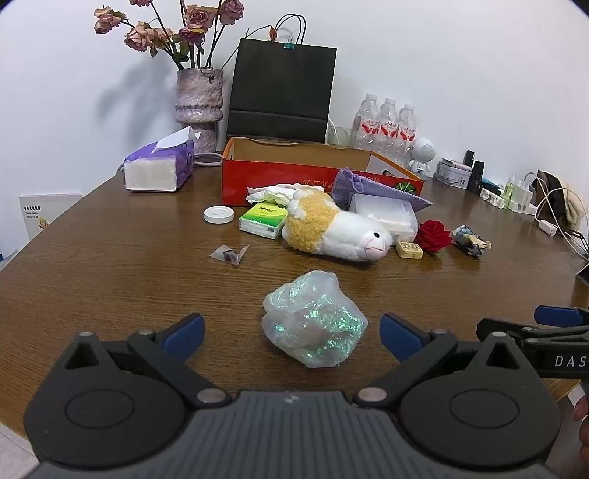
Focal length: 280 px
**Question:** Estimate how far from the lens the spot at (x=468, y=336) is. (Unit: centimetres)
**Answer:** I'd say 21.4 cm.

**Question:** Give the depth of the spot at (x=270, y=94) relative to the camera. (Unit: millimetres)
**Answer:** 605 mm from the camera.

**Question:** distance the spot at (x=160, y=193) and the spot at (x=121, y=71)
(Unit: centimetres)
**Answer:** That's roughly 58.3 cm.

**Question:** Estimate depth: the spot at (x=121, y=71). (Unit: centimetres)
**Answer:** The camera is 60.0 cm from the spot at (x=121, y=71).

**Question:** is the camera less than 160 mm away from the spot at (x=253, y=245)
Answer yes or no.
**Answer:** no

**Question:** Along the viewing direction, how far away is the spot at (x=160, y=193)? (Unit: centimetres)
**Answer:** 41.8 cm or so.

